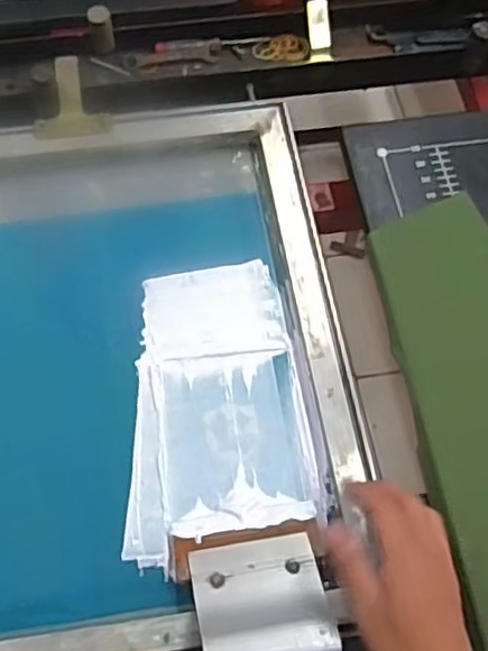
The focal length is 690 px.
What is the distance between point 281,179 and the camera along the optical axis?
689 mm

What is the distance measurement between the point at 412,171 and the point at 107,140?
12.66 inches

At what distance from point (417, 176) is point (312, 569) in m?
0.414

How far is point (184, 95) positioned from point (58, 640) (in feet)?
1.794

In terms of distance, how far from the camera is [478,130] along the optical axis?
773 millimetres

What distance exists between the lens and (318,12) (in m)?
0.762

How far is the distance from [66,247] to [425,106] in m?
1.354

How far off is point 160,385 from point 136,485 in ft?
0.302

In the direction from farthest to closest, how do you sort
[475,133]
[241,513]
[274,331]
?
1. [475,133]
2. [274,331]
3. [241,513]

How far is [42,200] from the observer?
0.686 meters

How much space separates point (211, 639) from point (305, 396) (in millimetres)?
223

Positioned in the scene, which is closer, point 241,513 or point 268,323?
point 241,513

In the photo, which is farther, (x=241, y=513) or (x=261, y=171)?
(x=261, y=171)

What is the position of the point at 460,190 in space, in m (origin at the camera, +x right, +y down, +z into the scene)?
(0.220, -0.140, 0.726)

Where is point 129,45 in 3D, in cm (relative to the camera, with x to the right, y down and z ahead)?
(-13.0, -31.3, 75.4)

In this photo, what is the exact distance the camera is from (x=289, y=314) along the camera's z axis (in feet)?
2.188

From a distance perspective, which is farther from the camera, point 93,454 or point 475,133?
point 475,133

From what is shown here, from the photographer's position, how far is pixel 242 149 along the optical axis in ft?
2.325

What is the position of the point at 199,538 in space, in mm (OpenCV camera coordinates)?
(-39, 177, 574)

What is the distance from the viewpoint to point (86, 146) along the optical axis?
69.7 cm

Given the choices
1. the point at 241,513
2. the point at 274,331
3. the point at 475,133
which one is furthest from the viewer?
the point at 475,133

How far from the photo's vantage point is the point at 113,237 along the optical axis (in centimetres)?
67.8

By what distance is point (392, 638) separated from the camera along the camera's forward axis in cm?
46.9
